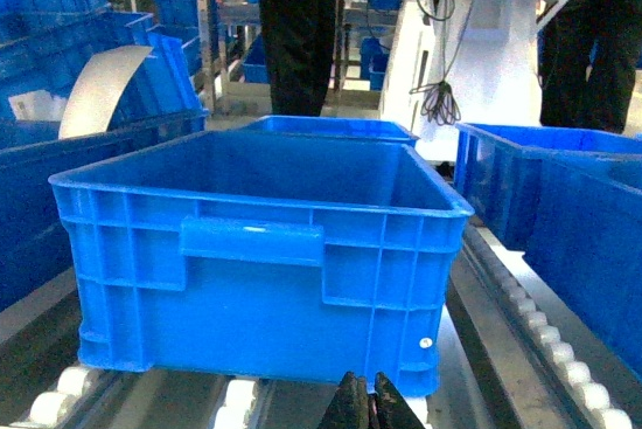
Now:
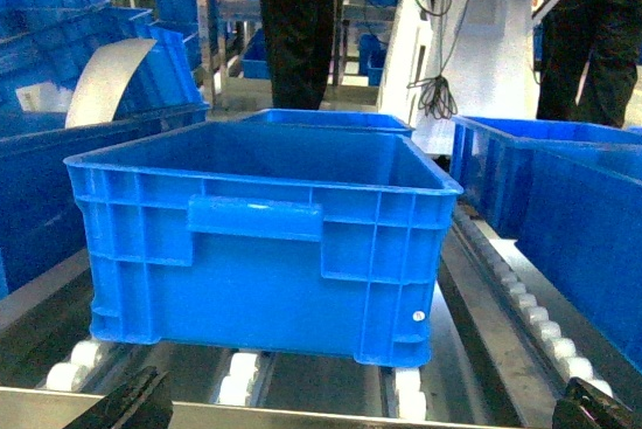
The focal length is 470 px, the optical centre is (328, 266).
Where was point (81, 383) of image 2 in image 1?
[67, 414]
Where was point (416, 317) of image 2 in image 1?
[423, 344]
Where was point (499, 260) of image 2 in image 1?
[506, 274]
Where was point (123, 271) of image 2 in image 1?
[112, 296]
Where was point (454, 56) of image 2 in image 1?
[458, 61]
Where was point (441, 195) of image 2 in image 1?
[451, 217]
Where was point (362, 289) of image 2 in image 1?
[366, 315]
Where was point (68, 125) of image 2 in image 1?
[61, 135]
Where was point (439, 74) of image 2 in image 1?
[442, 79]
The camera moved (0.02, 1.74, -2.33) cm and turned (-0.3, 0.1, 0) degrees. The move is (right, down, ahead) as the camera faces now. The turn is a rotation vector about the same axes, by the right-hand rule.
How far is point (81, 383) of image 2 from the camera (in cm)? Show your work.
In image 1: (67, 414)
Lens distortion: small
Corrected for the turn = (67, 414) rotated by (0.3, -0.1, 0) degrees = (66, 411)
Disparity in y = 411 - 383 = 28 px
Pixels from centre = 411 - 266 = 145 px
Depth = (focal length · move down - pixels from centre · move ahead) / disparity = (470 · 1.74 - 145 · (-2.33)) / 28 = (817.8 - (-337.85)) / 28 = 1155.65 / 28 = 41.3 cm
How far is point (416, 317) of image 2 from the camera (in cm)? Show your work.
In image 1: (423, 344)
Lens distortion: small
Corrected for the turn = (423, 344) rotated by (0.3, -0.1, 0) degrees = (422, 341)
Disparity in y = 341 - 317 = 24 px
Pixels from centre = 341 - 266 = 75 px
Depth = (focal length · move down - pixels from centre · move ahead) / disparity = (470 · 1.74 - 75 · (-2.33)) / 24 = (817.8 - (-174.75)) / 24 = 992.55 / 24 = 41.4 cm
